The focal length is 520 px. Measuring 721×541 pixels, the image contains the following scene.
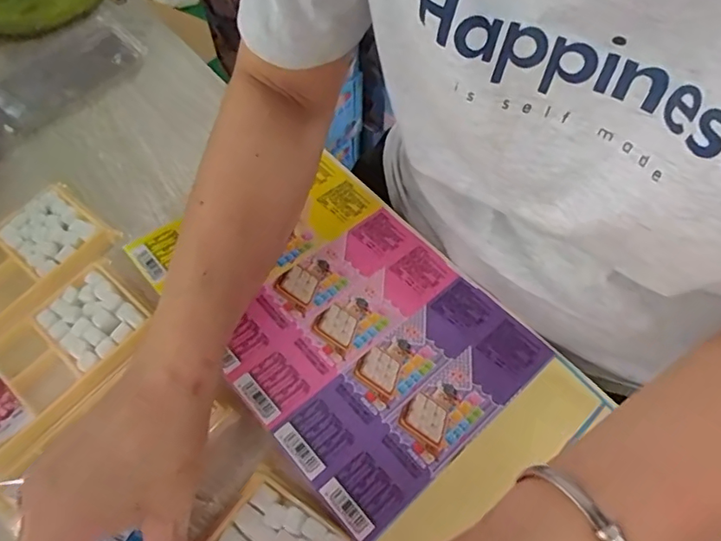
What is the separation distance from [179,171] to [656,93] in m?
0.341

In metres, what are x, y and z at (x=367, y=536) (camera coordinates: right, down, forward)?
(0.003, 0.140, 0.276)

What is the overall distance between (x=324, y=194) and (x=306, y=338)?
0.403ft

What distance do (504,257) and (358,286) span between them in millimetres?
97

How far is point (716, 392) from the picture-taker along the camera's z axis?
0.226 metres

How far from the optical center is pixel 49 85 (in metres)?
0.476

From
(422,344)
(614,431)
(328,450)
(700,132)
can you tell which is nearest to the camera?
(700,132)

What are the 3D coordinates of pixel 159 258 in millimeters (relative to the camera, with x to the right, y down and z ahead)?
(-137, -8, 351)

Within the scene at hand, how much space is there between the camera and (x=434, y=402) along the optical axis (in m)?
0.322

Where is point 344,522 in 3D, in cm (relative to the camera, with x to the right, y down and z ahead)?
(-0.9, 13.5, 27.9)

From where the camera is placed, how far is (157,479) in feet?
0.755

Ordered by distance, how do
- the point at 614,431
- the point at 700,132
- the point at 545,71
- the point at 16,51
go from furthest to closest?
1. the point at 16,51
2. the point at 614,431
3. the point at 545,71
4. the point at 700,132

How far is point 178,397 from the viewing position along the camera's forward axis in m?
0.244

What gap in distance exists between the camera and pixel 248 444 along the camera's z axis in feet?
1.048

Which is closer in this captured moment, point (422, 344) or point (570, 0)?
point (570, 0)

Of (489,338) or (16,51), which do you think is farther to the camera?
(16,51)

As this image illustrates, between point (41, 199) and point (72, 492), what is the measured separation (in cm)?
25.8

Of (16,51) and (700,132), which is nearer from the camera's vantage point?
(700,132)

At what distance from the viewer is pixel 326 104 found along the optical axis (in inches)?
13.96

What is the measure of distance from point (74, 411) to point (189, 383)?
0.414 feet

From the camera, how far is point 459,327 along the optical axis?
1.152 ft

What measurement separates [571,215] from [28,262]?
0.354 meters

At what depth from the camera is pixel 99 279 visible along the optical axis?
360mm
